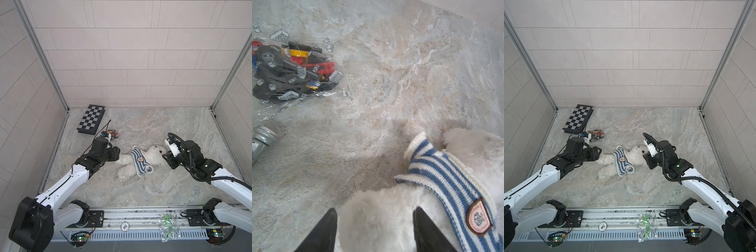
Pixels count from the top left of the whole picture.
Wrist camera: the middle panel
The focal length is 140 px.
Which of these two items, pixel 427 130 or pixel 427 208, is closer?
pixel 427 208

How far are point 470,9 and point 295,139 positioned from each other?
2.160 feet

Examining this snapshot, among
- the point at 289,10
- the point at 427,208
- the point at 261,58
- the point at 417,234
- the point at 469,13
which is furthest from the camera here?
the point at 469,13

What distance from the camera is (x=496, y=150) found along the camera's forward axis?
20.7 cm

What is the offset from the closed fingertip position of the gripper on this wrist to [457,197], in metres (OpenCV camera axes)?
(0.098, 0.024, 0.076)

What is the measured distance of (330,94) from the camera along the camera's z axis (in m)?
0.24

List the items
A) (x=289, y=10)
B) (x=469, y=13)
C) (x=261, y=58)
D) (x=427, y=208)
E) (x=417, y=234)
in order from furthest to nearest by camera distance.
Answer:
(x=469, y=13) → (x=289, y=10) → (x=261, y=58) → (x=427, y=208) → (x=417, y=234)

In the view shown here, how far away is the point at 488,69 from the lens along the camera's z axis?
0.46 metres

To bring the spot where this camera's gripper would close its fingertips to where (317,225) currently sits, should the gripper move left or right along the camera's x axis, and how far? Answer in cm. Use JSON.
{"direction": "left", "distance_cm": 3.0}

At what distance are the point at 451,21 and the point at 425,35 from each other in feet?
0.51

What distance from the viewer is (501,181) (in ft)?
0.64

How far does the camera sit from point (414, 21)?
389 millimetres

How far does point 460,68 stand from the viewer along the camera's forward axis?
40.5cm

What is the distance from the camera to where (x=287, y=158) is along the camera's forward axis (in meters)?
0.19

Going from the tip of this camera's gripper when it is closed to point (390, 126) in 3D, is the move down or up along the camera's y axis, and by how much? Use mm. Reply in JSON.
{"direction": "up", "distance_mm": 54}

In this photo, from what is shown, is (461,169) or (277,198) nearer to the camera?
(277,198)

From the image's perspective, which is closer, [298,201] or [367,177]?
[298,201]

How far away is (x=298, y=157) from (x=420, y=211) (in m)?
0.17

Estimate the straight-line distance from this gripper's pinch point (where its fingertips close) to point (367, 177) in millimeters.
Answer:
130

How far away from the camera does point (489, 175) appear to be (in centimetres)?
19.5

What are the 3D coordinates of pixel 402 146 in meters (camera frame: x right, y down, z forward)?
(0.044, 0.036, 0.260)

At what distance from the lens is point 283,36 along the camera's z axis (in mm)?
219

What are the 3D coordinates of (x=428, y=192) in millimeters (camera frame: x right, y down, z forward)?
(60, 74, 165)

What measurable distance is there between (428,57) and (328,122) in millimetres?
294

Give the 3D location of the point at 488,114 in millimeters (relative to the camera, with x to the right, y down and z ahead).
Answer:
(299, -27, 392)

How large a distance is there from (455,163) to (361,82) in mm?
200

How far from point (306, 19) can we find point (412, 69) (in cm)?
22.7
